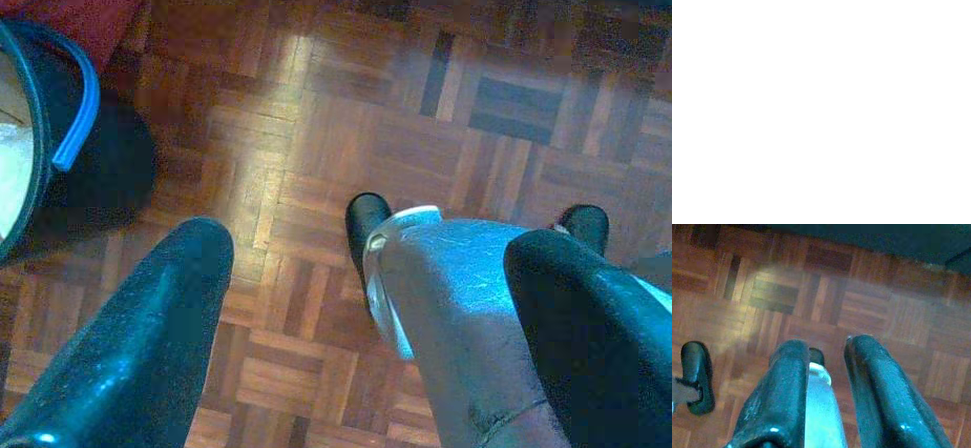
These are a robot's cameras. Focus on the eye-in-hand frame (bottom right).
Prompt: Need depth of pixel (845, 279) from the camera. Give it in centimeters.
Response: Approximately 67.0 centimeters.

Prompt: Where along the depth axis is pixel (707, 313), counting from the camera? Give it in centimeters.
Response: I'd estimate 65.8 centimeters.

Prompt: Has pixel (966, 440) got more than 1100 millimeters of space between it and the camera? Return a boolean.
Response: false

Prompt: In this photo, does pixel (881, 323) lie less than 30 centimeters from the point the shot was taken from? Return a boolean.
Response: false

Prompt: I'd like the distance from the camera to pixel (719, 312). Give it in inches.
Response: Its depth is about 25.9 inches.

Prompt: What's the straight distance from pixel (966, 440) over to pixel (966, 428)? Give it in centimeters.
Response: roughly 3.2 centimeters

